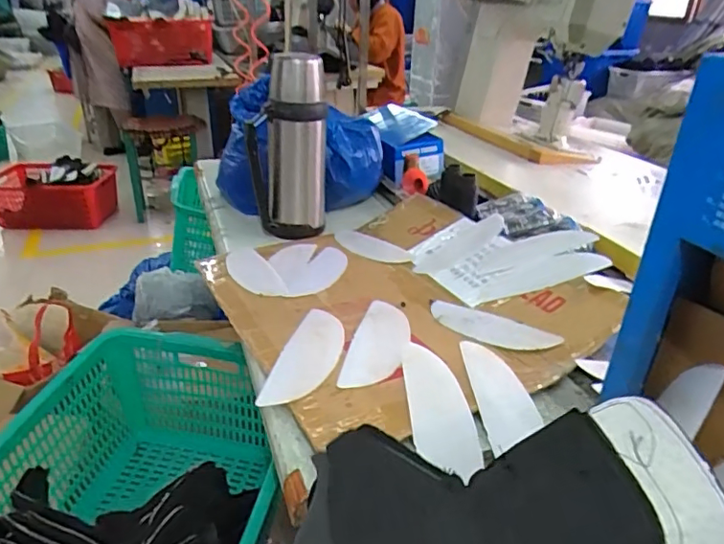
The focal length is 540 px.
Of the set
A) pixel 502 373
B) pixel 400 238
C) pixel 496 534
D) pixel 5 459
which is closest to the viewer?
pixel 496 534

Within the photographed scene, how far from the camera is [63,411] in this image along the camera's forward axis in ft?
3.045

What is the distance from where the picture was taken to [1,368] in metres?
1.293

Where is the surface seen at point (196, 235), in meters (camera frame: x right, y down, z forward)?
(-0.547, -0.122, 1.798)

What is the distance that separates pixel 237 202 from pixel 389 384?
0.745 meters

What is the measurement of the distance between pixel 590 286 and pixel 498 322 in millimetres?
139

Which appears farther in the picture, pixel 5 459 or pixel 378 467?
pixel 5 459

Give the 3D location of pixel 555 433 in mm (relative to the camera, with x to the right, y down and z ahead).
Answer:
(115, 95, 321)

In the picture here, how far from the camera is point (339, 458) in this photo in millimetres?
381

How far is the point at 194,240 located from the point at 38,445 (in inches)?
40.20

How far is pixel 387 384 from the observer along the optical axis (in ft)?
2.109

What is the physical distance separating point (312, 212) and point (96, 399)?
0.539 metres

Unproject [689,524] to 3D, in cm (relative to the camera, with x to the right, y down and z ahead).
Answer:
(15.7, 12.1, 26.0)

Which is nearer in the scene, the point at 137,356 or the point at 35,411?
the point at 35,411

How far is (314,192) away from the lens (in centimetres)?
108.3

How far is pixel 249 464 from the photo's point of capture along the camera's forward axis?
1.071 metres

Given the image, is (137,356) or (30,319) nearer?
(137,356)

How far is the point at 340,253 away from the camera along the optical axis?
982 millimetres

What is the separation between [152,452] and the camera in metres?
1.061

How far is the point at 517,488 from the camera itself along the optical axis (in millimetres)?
309

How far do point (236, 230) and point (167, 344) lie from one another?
266 mm

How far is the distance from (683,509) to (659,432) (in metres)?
0.039

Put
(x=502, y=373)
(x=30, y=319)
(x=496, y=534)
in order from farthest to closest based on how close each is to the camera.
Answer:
(x=30, y=319) > (x=502, y=373) > (x=496, y=534)
